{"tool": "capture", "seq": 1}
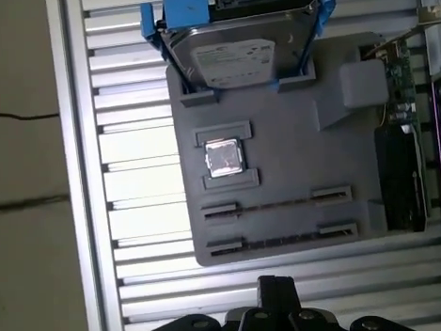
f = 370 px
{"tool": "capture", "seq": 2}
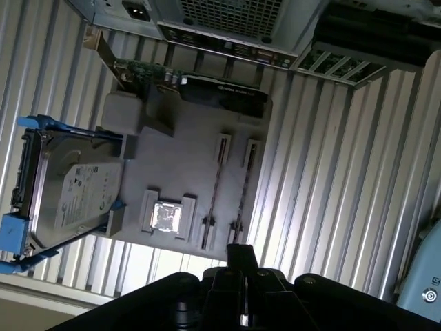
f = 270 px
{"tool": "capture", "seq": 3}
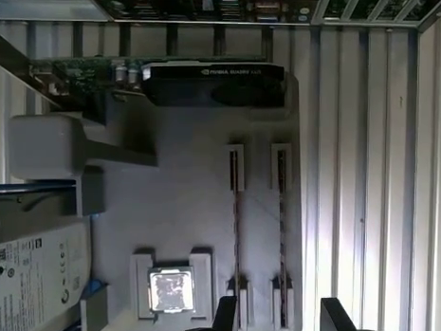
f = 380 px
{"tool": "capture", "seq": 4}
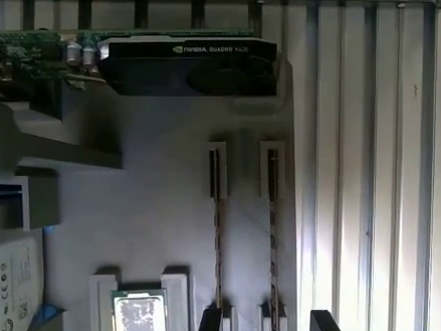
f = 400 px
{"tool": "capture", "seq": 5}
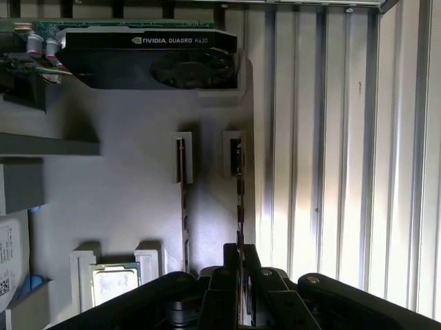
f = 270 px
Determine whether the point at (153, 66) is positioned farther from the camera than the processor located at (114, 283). no
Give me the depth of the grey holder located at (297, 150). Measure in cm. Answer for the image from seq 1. 36.7
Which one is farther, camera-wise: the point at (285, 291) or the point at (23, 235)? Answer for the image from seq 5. point at (23, 235)
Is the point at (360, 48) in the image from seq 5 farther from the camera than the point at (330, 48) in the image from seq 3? no
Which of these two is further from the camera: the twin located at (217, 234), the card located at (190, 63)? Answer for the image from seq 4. twin
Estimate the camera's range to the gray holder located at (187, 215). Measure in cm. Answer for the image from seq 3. 30.5
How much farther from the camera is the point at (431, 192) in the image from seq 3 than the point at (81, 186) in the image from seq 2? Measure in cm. 3.9
